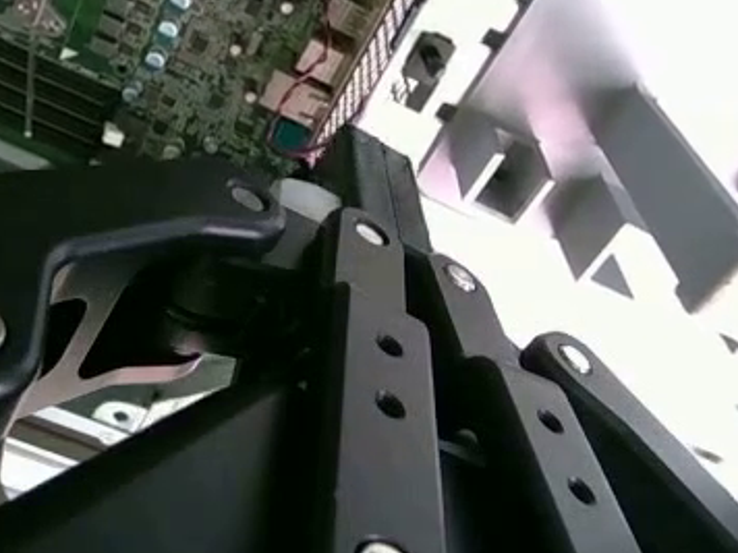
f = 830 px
How far from the camera would you say the spot at (102, 429) is, in mm? Reply in plain English.
About 262 mm.
closer to camera: the spot at (496, 406) or the spot at (465, 46)? Reply in plain English.
The spot at (496, 406) is the nearer one.
What's the camera depth reading for the spot at (486, 137), in mm? Reply in plain English.
It's 368 mm away.
Which of the spot at (57, 510) and the spot at (285, 166) is at the greater distance from the camera? Reply in plain English.
The spot at (285, 166), by depth.
From the camera, how far is the spot at (110, 286), in mm? Reply in plain English.
Approximately 95 mm.
